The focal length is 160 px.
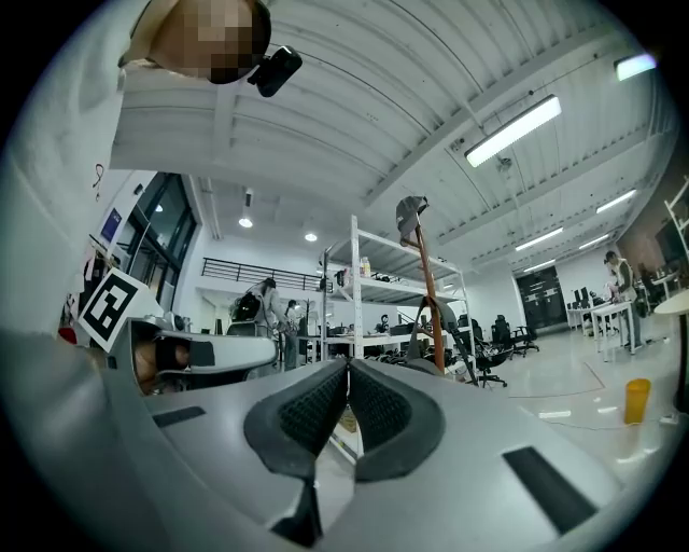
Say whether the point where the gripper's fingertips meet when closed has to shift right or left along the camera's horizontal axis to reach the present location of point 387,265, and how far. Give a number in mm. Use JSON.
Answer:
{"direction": "right", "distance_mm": 491}

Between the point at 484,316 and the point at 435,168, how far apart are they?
4.980 metres

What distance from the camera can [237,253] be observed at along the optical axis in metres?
5.874

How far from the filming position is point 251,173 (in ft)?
4.954

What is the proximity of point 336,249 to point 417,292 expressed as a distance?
0.886m

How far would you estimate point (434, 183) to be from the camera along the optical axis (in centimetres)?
192.7

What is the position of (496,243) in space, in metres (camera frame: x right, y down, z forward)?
(3.760, -0.896, 3.198)

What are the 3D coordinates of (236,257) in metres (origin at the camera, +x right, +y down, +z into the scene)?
(-4.573, -0.875, 5.836)

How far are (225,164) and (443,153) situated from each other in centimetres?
253.2

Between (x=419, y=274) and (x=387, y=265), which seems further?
(x=419, y=274)

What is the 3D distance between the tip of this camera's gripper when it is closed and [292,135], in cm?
204.7

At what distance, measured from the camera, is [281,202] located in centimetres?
432.0

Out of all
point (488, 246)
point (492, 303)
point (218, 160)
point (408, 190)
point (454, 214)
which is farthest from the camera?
point (492, 303)

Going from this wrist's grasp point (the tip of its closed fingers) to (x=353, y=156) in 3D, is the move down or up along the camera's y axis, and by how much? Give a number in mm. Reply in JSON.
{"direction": "up", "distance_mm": 1455}

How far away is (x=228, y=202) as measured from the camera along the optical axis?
163.44 inches

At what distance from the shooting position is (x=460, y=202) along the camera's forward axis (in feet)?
7.190

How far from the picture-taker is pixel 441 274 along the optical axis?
2305 mm

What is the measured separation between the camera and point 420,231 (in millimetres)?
705

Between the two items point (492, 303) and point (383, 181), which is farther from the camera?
point (492, 303)

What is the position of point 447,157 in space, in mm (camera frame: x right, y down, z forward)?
(1204, -1465, 1517)

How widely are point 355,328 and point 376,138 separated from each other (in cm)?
186.4

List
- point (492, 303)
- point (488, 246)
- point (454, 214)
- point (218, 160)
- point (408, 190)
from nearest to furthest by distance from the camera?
point (218, 160), point (408, 190), point (454, 214), point (488, 246), point (492, 303)

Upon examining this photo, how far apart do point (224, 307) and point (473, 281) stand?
10.327 meters

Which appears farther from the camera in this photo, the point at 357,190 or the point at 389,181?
the point at 357,190

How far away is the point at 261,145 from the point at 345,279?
1746 millimetres

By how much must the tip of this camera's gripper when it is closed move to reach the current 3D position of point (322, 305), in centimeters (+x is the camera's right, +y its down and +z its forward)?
(-24.4, 21.2, 145.0)

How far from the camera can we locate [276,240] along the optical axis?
20.712 feet
